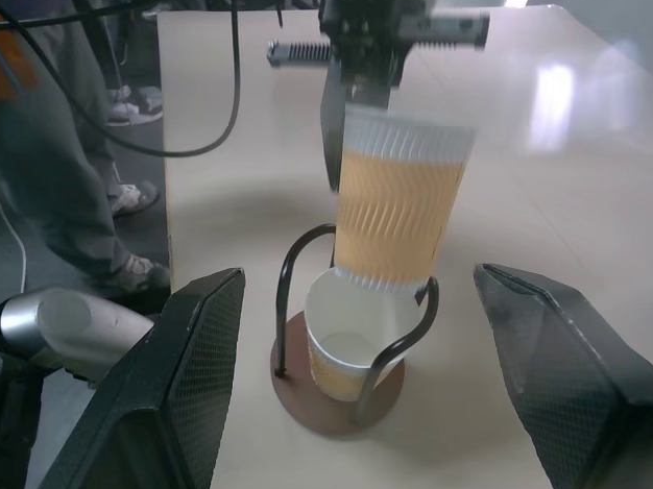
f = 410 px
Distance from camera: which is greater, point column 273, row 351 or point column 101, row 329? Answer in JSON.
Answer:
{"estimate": "point column 101, row 329"}
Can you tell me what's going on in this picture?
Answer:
A robotic gripper holds a ridged paper cup just above another cup standing in a holder on a pale table, with another gripper's dark fingers in the foreground and people's legs visible to the left.
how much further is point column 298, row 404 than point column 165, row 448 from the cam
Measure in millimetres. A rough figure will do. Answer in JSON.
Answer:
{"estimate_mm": 240}
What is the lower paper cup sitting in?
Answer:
A round-based holder with curved dark rods
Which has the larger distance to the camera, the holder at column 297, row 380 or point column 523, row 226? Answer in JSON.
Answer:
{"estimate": "point column 523, row 226"}
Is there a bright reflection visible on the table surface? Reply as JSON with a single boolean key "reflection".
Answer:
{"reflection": true}
